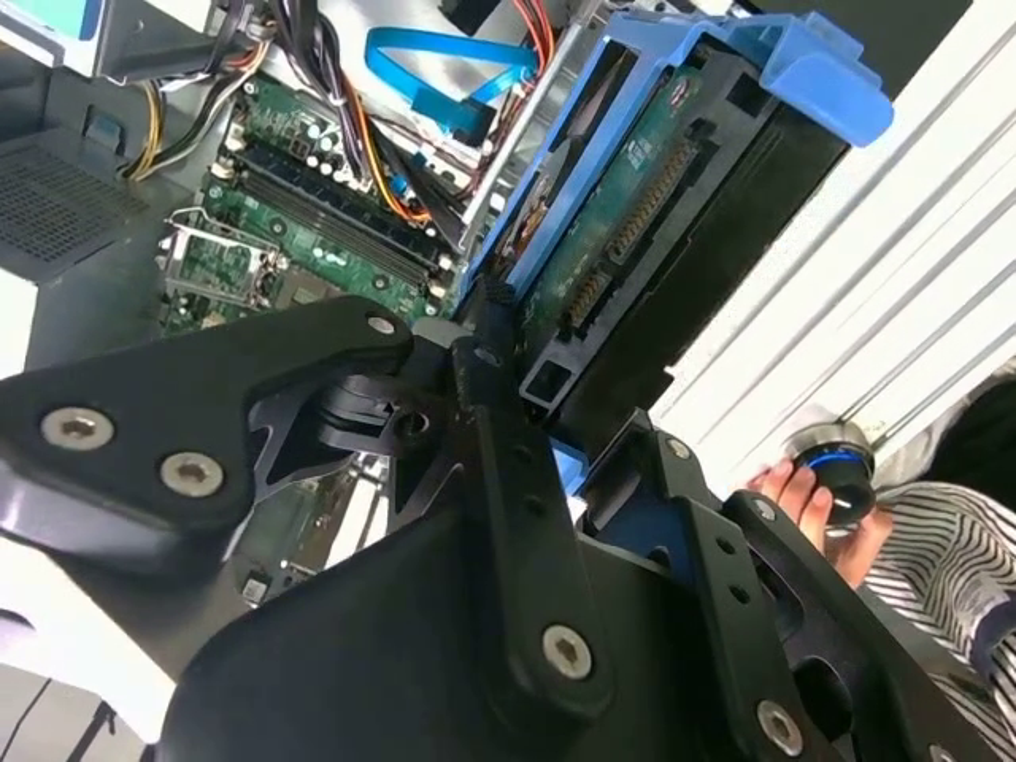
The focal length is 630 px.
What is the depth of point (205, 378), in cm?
7.9
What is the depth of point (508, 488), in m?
0.082
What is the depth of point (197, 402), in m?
0.075
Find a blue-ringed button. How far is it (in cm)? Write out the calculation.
Pixel: (835, 467)
Edge pixels: (814, 424), (866, 513)
Apparent size = √((866 − 814)² + (513 − 424)²) = 103 px
Real size ≈ 7.4 cm
Distance = focal length × real size ÷ apparent size = 630 × 7.4 ÷ 103 = 45.3 cm
